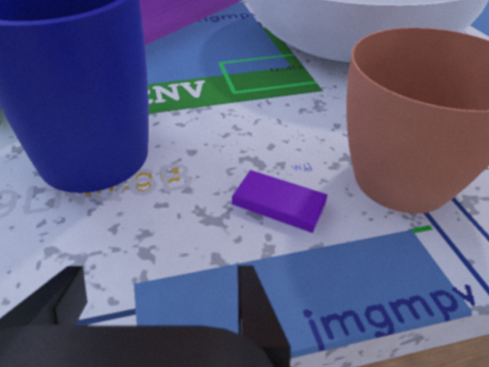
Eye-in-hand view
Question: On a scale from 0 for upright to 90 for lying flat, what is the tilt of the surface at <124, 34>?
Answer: 1 deg

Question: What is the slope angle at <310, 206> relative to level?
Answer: 0 deg

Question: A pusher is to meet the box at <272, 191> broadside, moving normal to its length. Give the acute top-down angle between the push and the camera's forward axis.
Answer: 25 deg

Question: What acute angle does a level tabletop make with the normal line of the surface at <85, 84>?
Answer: 2 deg

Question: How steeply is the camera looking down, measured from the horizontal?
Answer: 43 deg

